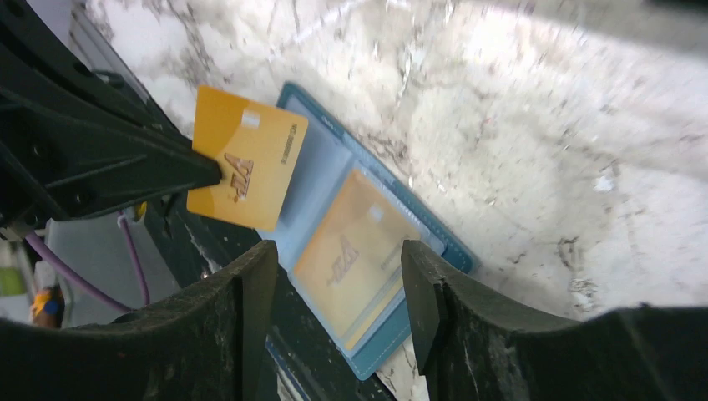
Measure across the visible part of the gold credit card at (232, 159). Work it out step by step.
Actual size ≈ 5.3 cm
Edge pixels: (192, 147), (291, 177)
Size in pixels = √((291 - 192)² + (177 - 147)²) = 103 px
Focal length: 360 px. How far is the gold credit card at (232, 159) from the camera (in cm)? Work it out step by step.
Distance = focal length · actual size / size in pixels = 360 · 5.3 / 103 = 18.5 cm
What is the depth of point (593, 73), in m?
0.133
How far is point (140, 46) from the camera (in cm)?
38.0
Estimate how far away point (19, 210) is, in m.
0.173
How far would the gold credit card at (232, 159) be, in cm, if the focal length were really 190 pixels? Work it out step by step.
Distance = focal length · actual size / size in pixels = 190 · 5.3 / 103 = 9.8 cm
